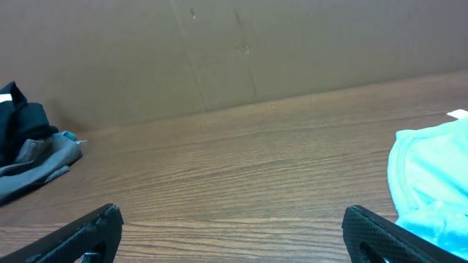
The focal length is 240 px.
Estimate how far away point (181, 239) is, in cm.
31.5
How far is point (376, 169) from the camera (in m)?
0.334
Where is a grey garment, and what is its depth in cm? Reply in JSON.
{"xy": [46, 156], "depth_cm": 56.6}
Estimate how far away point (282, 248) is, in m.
0.268
